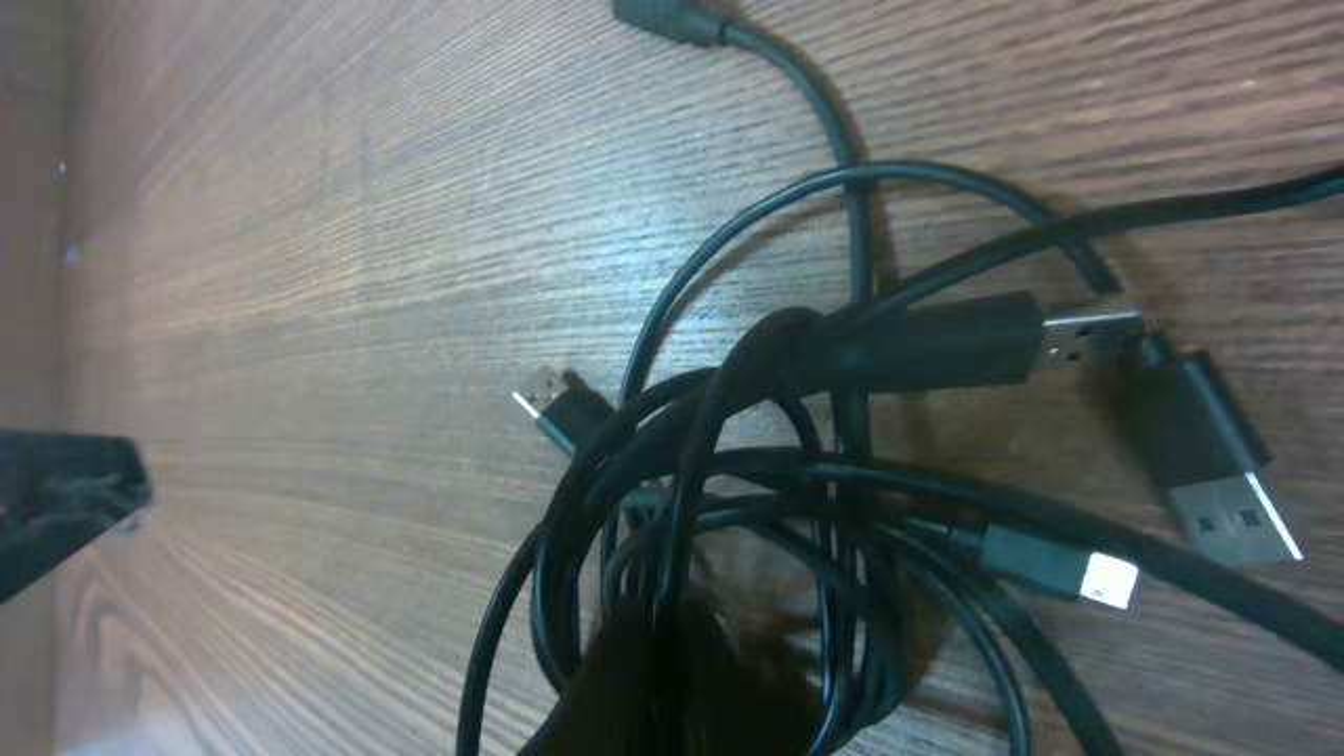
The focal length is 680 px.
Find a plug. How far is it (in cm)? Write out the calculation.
Pixel: (1187, 431)
Edges: (1134, 344), (1269, 562)
Size in pixels = sqrt((1269 - 1134)^2 + (562 - 344)^2) = 256 px
Physical size ≈ 3.5 cm
Depth = focal length * physical size / size in pixels = 680 * 3.5 / 256 = 9.3 cm
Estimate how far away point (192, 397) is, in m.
0.406
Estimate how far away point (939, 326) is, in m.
0.097
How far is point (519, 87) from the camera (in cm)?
20.7
